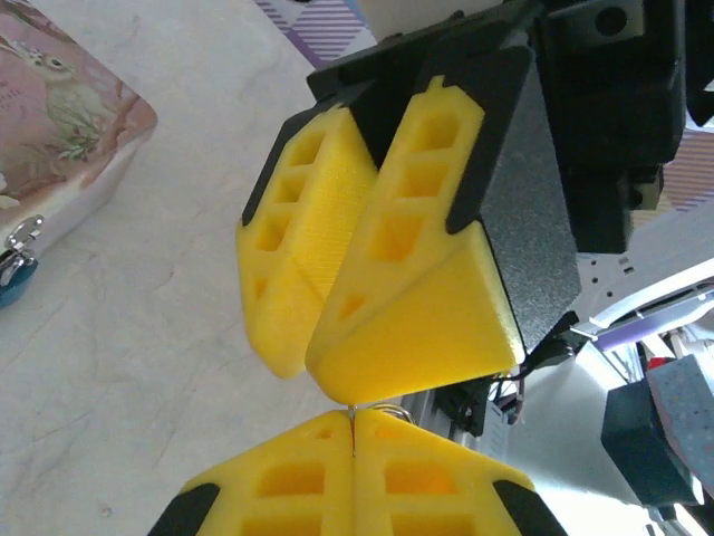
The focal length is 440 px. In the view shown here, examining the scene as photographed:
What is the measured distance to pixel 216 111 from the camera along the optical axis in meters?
0.461

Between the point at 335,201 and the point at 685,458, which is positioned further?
the point at 685,458

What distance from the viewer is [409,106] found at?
0.299 feet

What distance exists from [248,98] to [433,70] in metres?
0.464

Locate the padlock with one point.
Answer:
(13, 267)

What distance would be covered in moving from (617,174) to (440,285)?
0.069 meters

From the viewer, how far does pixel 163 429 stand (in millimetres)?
276

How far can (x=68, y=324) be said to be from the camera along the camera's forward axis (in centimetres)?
26.8

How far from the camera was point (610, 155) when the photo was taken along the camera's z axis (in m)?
0.105

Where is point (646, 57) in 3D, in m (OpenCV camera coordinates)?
(0.064, -0.046, 0.094)

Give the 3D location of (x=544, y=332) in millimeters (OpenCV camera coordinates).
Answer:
(39, 13, 89)

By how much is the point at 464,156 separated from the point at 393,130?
0.165 ft

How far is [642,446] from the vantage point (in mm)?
636

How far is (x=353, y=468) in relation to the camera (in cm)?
6.8

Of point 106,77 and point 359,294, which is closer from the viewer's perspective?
point 359,294

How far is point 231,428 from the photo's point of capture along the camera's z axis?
30.5 centimetres

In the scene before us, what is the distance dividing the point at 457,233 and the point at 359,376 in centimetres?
3.1

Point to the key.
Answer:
(353, 411)

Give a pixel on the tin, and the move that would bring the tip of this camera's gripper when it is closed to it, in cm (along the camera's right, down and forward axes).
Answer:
(56, 124), offset (-15.9, -11.3, 14.0)

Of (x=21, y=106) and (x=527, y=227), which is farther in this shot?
(x=21, y=106)
